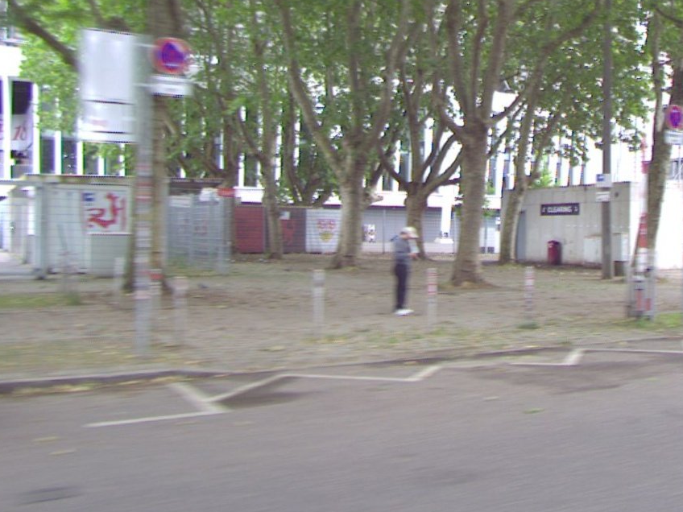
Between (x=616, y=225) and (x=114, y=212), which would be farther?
(x=616, y=225)

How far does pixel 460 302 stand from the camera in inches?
627

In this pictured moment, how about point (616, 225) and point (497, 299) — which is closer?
point (497, 299)

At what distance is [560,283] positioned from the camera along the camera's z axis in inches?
814

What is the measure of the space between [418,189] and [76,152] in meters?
37.9

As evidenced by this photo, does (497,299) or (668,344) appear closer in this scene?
(668,344)

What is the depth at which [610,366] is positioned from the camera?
8862 millimetres

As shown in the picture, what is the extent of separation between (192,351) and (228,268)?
14558 mm

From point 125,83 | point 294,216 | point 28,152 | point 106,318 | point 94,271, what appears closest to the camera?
point 125,83

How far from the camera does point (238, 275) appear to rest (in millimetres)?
21940

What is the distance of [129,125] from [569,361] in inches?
230

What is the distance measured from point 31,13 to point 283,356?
12.9 m

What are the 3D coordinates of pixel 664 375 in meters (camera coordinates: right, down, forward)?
(3.46, 1.24, 8.19)

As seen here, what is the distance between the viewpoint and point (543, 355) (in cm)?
978

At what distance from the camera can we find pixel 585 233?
32.5 meters

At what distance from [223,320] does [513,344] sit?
4.80 meters

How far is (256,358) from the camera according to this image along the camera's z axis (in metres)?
9.85

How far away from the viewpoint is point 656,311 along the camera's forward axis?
1403 cm

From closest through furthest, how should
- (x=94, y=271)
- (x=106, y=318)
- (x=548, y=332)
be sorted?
(x=548, y=332)
(x=106, y=318)
(x=94, y=271)

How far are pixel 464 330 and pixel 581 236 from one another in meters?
22.2

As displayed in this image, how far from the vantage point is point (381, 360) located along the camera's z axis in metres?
9.66

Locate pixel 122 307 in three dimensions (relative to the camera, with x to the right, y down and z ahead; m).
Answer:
(-3.80, 0.87, 14.49)

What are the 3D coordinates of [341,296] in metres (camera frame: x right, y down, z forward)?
(0.02, 0.82, 17.05)
